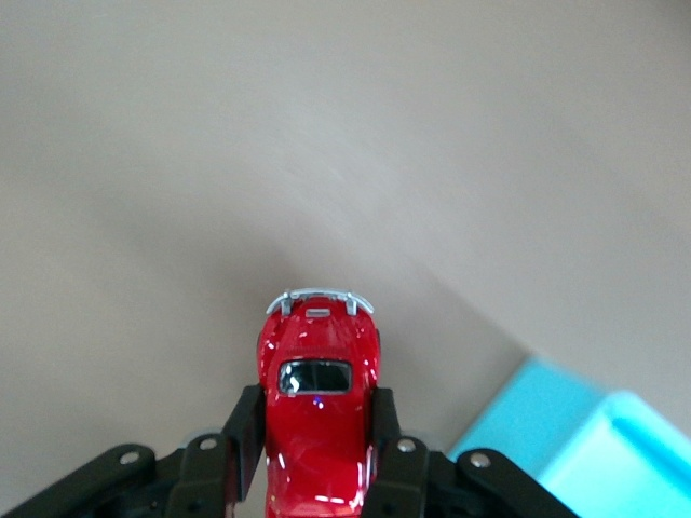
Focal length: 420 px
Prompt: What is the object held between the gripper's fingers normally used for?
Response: It is a toy car, normally used for playing with or displaying as a model.

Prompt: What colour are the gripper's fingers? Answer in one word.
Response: Black

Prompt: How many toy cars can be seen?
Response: There is one toy car.

Prompt: Find which of pixel <664, 57> and the red beetle toy at pixel <319, 393> lies farther from the camera.
Response: pixel <664, 57>

